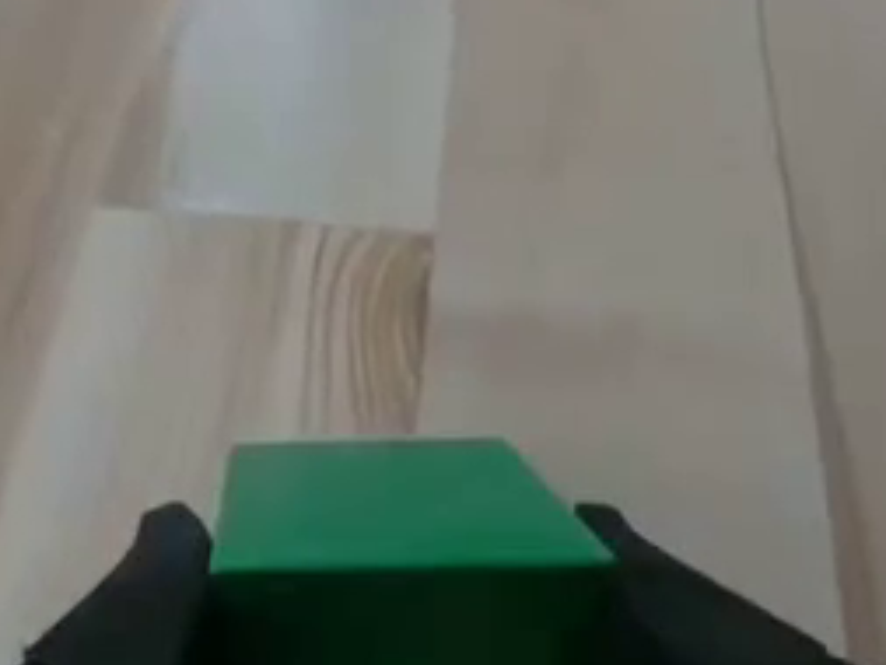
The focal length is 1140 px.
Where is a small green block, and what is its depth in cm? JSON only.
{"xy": [411, 568], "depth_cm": 8.6}
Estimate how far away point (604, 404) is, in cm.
12.8
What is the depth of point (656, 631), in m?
0.079
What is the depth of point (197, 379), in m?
0.132
